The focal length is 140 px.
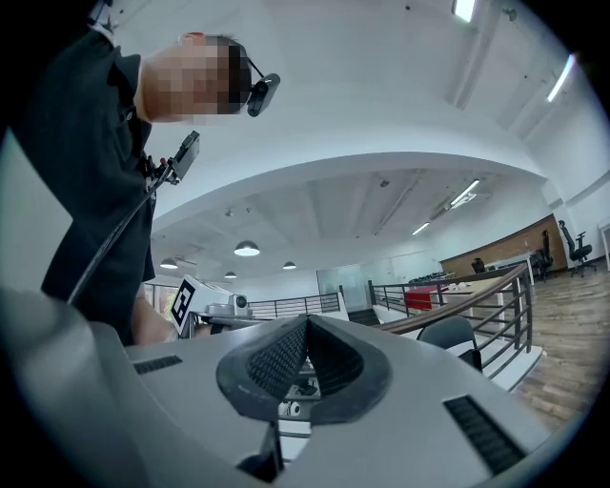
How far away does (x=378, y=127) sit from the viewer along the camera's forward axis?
957 mm

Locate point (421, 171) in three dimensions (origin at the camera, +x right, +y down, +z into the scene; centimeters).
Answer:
(267.2, -174.2, 263.7)

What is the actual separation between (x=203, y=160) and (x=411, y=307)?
4.703 meters

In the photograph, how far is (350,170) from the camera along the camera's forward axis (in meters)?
1.115

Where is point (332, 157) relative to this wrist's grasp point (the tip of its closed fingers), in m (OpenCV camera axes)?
(0.193, -0.715, 0.877)

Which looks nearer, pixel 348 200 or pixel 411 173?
pixel 411 173

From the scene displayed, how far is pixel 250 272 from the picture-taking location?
710.7 centimetres

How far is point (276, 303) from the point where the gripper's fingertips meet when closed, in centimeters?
736.0

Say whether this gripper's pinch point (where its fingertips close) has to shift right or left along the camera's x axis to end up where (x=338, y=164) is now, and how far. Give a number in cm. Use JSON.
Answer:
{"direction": "right", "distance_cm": 25.7}

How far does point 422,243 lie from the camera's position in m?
6.025

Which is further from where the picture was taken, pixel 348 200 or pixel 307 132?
pixel 348 200

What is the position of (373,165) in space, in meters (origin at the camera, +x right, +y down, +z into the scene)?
(0.555, -0.679, 1.070)

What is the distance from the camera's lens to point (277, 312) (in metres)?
6.616

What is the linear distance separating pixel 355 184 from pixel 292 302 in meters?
5.789

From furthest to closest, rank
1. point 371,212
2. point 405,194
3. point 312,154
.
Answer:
point 371,212 → point 405,194 → point 312,154

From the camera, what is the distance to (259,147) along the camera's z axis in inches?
41.99

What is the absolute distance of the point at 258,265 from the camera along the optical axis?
23.158ft

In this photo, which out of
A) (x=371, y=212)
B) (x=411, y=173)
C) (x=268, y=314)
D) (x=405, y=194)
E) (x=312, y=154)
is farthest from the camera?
(x=268, y=314)

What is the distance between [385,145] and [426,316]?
125.4 centimetres

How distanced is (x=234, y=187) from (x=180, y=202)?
0.670 meters

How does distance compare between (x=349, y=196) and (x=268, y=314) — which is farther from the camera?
(x=268, y=314)

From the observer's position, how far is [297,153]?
102.0 cm

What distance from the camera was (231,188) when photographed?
3.720 feet

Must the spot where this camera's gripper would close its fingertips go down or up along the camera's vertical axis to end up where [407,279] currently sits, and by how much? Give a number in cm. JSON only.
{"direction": "down", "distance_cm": 155.6}

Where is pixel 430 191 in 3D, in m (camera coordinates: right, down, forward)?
(3.606, -1.598, 3.340)

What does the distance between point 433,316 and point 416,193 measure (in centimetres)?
425.2

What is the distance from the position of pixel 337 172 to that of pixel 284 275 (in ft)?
20.907
